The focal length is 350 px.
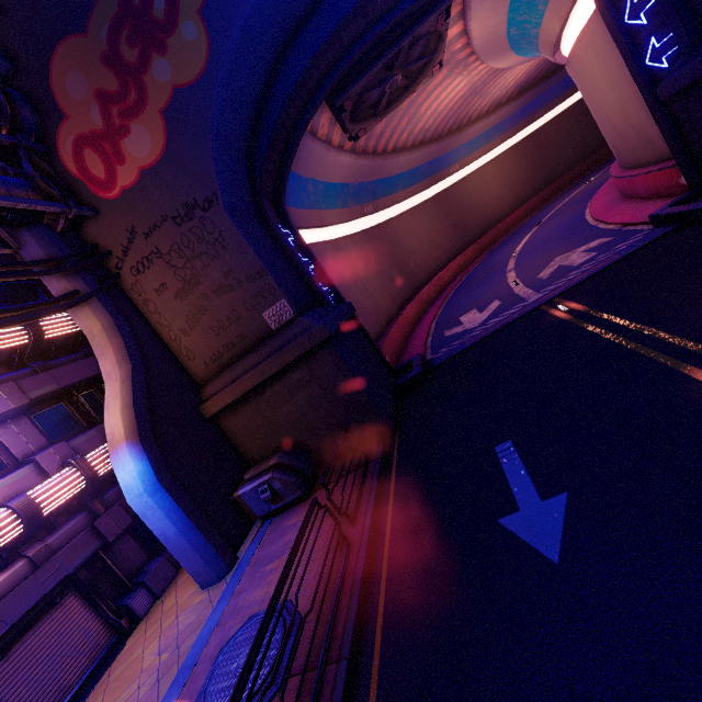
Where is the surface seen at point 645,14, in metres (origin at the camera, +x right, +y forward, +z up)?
(8.83, 10.52, 10.08)

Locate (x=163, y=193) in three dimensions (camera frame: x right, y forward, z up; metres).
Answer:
(-5.64, 10.59, 4.75)

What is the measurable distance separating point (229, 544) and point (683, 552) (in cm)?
984

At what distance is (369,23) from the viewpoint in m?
12.3

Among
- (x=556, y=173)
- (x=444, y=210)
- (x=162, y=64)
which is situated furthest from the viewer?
(x=556, y=173)

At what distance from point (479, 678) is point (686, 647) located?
201 cm

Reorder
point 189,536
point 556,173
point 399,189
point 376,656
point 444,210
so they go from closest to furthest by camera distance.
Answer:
point 376,656 < point 189,536 < point 399,189 < point 444,210 < point 556,173

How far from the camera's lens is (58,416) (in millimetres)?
11602

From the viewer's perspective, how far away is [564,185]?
41.8 metres

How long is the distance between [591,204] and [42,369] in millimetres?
29985

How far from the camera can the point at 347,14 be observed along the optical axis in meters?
10.8

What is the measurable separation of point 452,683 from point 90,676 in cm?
1008

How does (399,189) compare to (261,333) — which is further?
(399,189)

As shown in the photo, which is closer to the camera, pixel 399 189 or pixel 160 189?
pixel 160 189

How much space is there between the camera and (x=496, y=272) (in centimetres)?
2339

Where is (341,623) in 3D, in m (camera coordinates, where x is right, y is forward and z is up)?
(-0.15, 5.50, -4.27)

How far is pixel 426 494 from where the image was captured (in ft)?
24.2

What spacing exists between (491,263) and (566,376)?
71.5 ft

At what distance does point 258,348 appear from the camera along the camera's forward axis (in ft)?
37.3

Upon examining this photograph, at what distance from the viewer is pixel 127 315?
11258 millimetres

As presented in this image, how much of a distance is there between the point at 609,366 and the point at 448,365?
20.6 feet

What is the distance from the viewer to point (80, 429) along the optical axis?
11781 mm

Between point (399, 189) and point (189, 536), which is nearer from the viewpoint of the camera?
point (189, 536)
